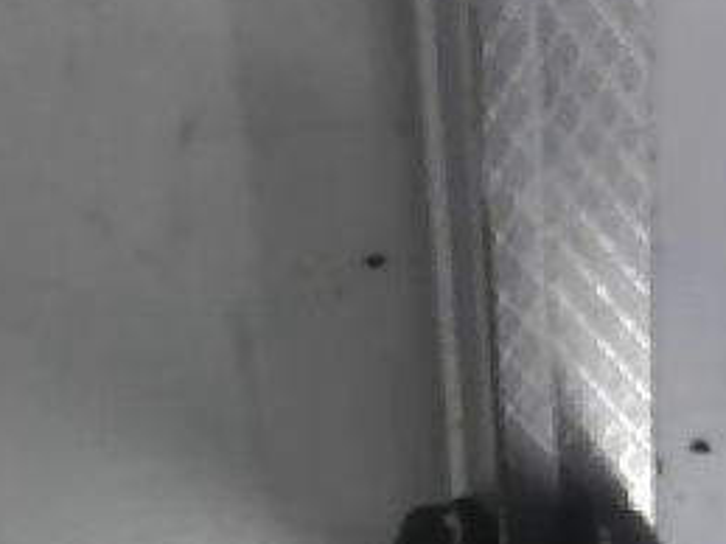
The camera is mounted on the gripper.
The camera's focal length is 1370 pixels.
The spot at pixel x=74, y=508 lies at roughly 119 mm from the camera.
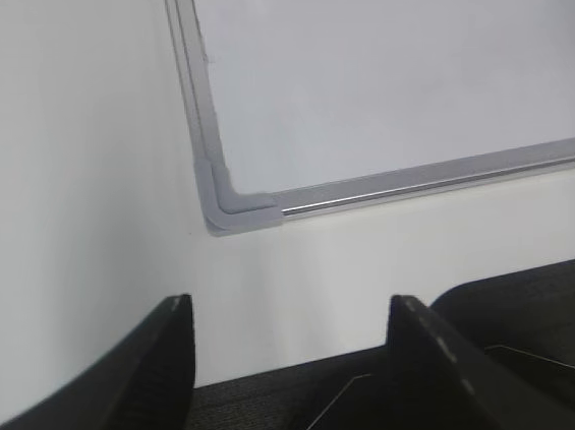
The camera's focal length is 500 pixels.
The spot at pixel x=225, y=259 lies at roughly 312 mm from the camera.
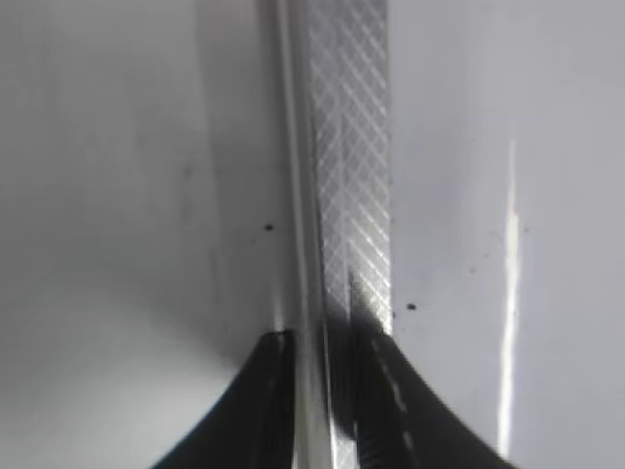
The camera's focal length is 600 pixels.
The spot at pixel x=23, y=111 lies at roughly 98 mm from the camera.
